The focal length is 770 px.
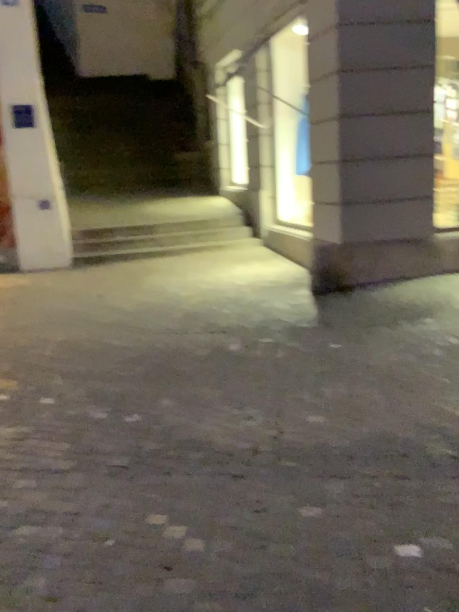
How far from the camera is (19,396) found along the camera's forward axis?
14.7 ft

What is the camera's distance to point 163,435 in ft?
12.2

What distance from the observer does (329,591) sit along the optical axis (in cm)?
227

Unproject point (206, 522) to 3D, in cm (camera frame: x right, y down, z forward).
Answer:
(-8, 79, 278)

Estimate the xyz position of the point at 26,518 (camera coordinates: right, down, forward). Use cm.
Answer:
(-77, 80, 287)

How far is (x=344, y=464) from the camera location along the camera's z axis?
10.7 feet

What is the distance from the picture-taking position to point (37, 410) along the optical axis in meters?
4.20

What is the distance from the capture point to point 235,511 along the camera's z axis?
2.86 meters

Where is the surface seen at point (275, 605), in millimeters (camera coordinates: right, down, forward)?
(134, 873, 2205)

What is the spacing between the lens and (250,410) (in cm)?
403

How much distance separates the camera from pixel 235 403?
4.16 meters

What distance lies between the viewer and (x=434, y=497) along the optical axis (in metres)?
2.90
